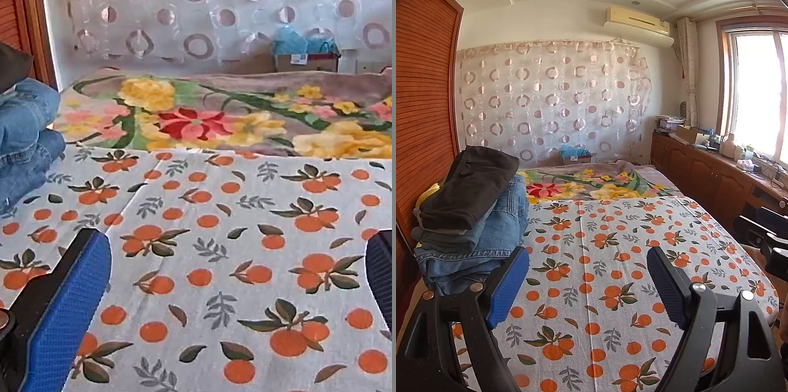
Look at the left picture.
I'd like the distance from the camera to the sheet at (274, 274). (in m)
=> 0.394 m
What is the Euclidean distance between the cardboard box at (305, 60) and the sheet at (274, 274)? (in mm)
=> 1664 mm
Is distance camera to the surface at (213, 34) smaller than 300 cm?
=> yes
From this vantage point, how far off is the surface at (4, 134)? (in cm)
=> 41.1 cm
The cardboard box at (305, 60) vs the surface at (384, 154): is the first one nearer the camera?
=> no
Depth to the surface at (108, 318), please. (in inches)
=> 14.5 in
